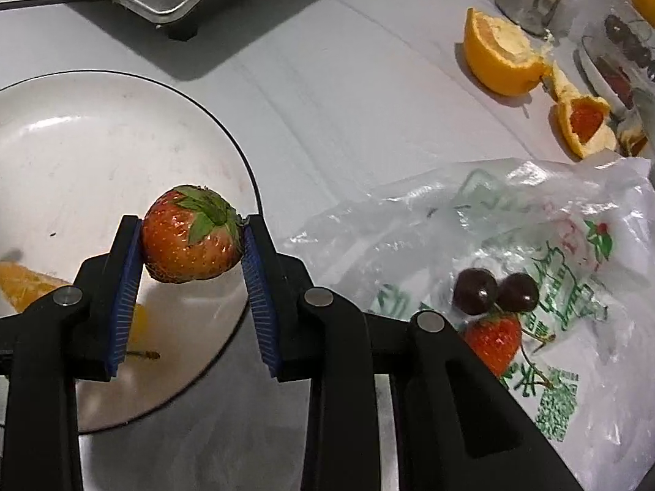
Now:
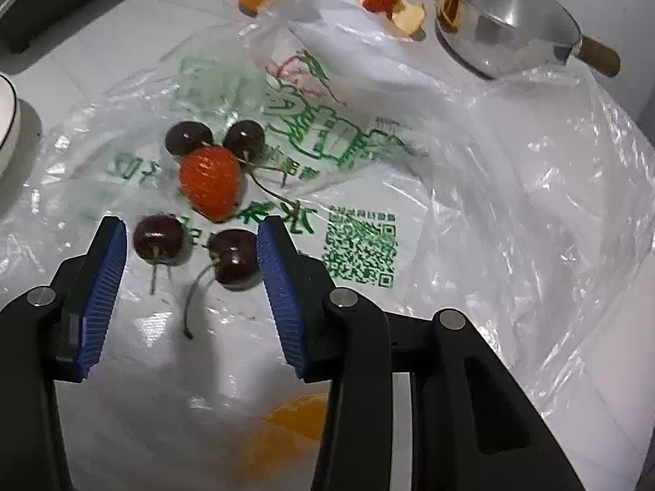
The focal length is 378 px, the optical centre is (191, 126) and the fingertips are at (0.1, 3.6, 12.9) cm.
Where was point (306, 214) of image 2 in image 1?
[534, 375]
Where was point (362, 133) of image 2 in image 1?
[576, 286]
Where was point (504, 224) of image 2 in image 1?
out of view
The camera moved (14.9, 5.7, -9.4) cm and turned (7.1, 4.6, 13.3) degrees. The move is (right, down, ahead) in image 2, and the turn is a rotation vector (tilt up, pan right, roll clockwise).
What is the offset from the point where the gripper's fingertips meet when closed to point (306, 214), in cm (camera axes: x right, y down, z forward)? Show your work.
In image 1: (534, 375)
Lens distortion: too large to triangulate
Estimated depth ≈ 20.0 cm
Right of the camera ≈ 6.4 cm
Down from the camera ≈ 4.9 cm
Offset = (right, down, depth) - fingertips = (6.4, 4.9, 20.0) - (0.1, 3.6, 12.9) = (6.3, 1.3, 7.1) cm
Between the fingers? no
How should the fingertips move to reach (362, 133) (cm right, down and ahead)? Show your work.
In image 1: (576, 286)
Lens distortion: too large to triangulate
Estimated depth ≈ 23.1 cm
Right of the camera ≈ 11.2 cm
Down from the camera ≈ 0.5 cm
Offset = (right, down, depth) - fingertips = (11.2, 0.5, 23.1) - (0.1, 3.6, 12.9) = (11.1, -3.1, 10.2) cm
Between the fingers? no
